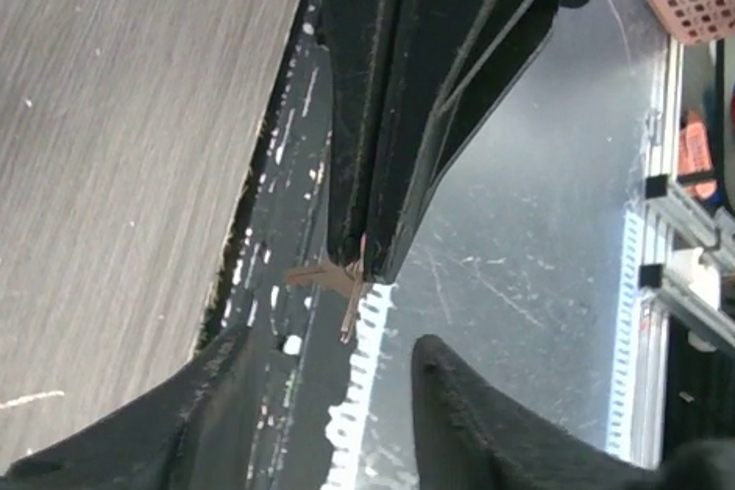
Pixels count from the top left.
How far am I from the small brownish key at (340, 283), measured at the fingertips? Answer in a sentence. The gap between the jaw tips and the small brownish key at (340, 283) is about 0.014 m.
